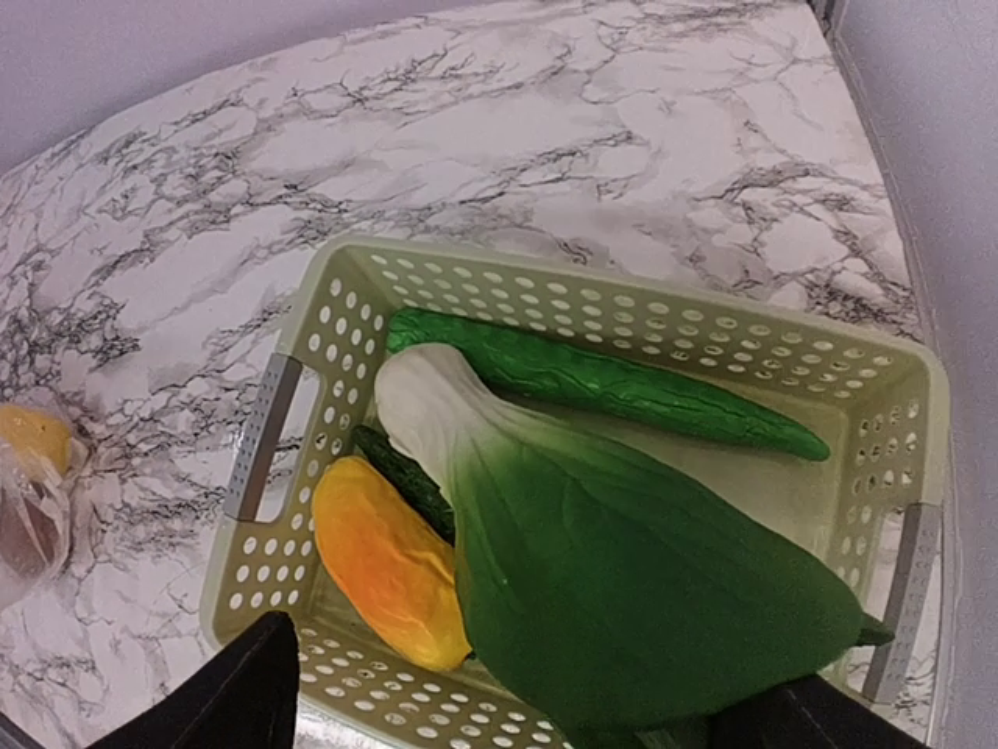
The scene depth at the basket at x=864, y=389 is twenty-one centimetres.
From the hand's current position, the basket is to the right.
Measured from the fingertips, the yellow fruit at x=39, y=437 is forty-one centimetres away.
